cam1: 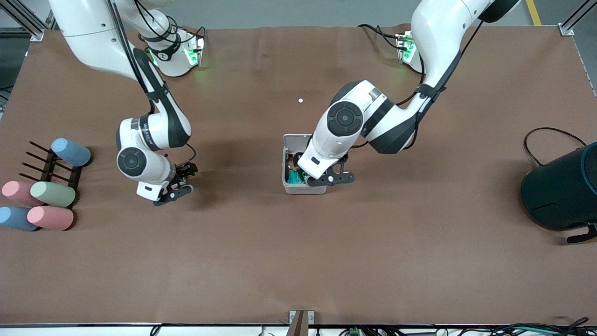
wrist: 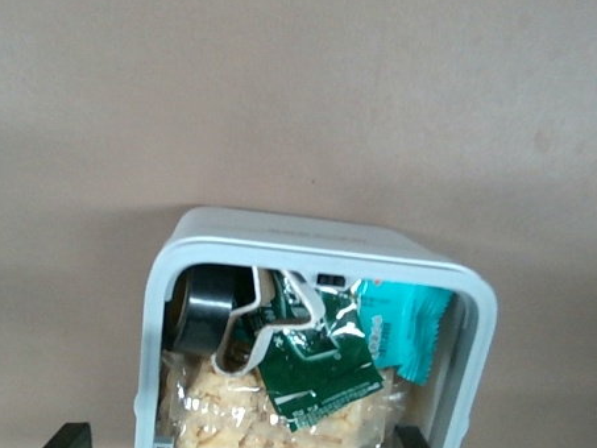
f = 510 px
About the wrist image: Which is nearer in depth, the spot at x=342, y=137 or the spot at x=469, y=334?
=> the spot at x=469, y=334
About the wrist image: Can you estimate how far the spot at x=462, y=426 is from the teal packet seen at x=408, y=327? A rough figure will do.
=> 5 cm
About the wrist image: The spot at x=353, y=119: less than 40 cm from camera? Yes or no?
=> yes
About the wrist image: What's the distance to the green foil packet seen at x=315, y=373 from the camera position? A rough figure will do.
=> 23 cm
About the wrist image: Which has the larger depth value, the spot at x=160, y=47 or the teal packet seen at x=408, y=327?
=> the spot at x=160, y=47
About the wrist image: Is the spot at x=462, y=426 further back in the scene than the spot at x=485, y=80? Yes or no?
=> no
